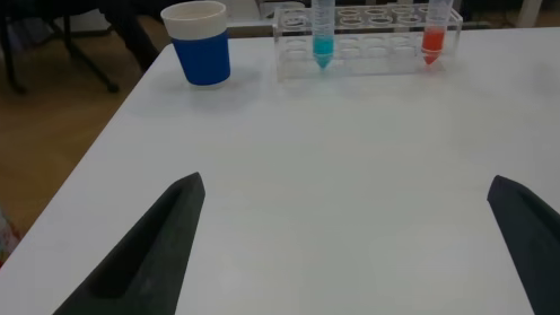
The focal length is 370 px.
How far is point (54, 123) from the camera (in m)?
1.820
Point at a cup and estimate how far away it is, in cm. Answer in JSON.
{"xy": [194, 19], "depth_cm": 41.6}
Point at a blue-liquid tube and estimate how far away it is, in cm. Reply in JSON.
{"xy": [322, 44], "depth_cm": 47.7}
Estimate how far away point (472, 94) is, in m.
0.465
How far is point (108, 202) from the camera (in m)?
0.335
